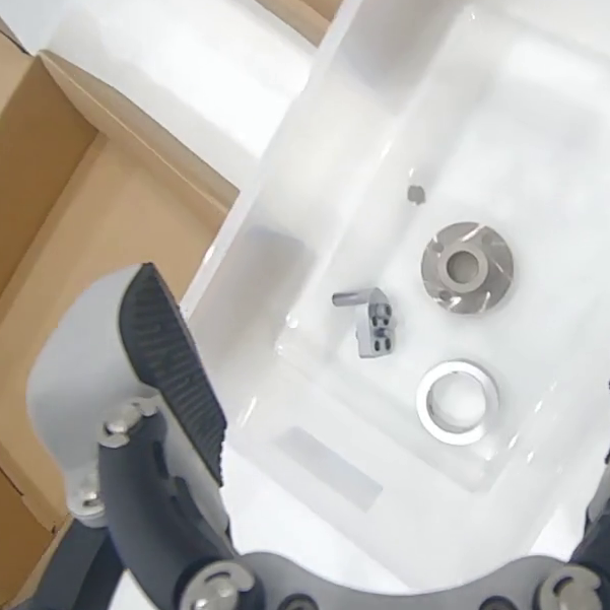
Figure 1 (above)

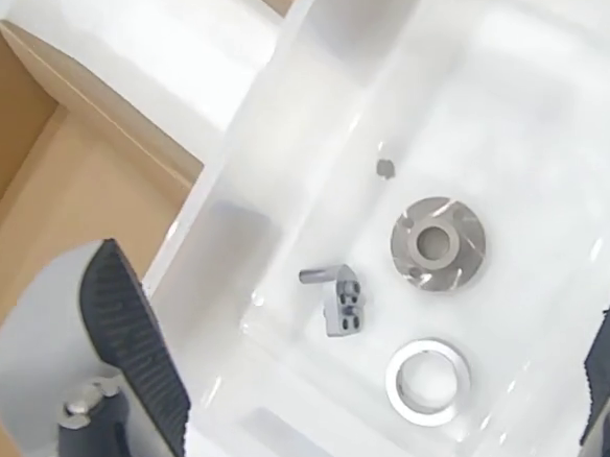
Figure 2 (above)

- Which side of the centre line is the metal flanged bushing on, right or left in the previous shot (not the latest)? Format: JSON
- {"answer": "right"}
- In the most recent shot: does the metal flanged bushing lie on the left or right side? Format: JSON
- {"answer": "right"}
